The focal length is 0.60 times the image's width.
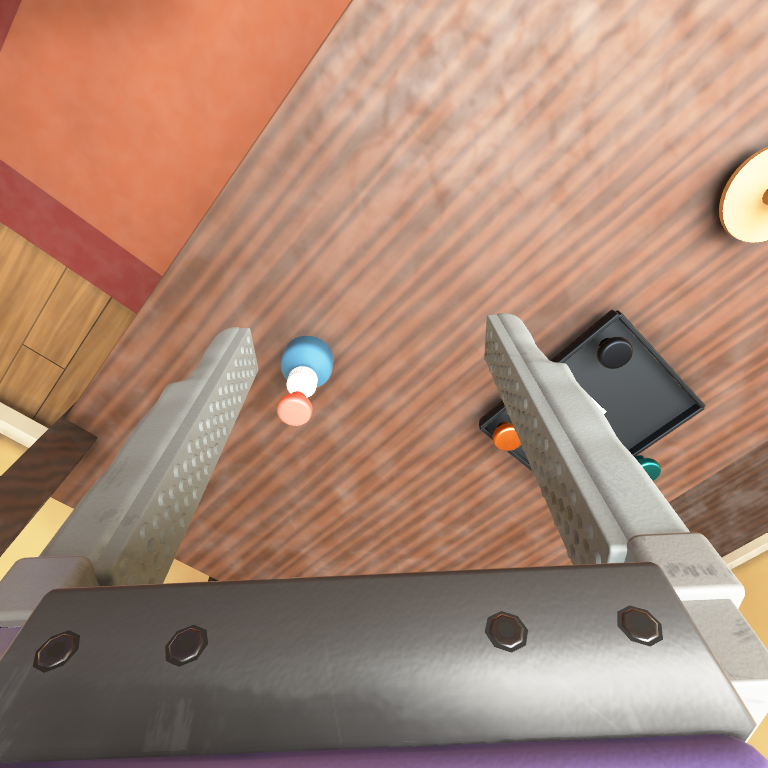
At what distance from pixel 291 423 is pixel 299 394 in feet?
0.102

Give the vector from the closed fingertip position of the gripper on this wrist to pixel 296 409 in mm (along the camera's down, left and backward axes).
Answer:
(40, 81, -298)

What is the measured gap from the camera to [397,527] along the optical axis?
715 millimetres

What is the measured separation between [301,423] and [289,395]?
31mm

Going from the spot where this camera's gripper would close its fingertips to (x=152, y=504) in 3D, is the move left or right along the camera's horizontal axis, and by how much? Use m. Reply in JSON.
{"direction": "left", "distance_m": 0.040}

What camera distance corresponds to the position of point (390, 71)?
425 millimetres

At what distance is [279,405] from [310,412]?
0.031 meters

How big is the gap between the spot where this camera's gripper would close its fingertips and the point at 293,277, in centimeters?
37.7

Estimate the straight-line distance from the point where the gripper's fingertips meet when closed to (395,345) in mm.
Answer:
396

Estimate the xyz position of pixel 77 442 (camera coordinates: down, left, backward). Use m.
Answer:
(0.074, 0.385, -0.597)

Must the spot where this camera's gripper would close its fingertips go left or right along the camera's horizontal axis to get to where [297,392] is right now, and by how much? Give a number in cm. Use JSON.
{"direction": "left", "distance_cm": 8.3}

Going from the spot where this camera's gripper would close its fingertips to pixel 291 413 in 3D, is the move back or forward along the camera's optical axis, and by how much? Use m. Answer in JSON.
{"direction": "forward", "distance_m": 0.300}

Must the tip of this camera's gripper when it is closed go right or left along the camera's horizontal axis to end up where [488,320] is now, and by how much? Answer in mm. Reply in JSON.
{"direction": "right", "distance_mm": 40}

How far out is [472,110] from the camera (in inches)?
17.37

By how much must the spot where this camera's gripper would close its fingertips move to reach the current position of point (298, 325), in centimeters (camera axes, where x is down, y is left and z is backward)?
(-5.3, 9.3, -38.0)

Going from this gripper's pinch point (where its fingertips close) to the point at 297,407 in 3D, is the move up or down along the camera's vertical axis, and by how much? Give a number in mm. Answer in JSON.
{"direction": "down", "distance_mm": 38}

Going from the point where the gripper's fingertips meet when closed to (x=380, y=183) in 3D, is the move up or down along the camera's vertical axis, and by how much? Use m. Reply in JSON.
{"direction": "up", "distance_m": 0.184}

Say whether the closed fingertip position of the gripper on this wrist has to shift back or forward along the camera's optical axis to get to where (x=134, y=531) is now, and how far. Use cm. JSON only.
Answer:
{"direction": "back", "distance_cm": 8.2}

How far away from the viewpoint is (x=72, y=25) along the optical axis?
1022mm

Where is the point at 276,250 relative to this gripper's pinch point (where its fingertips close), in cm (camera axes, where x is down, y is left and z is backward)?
(-12.7, 10.9, -33.6)
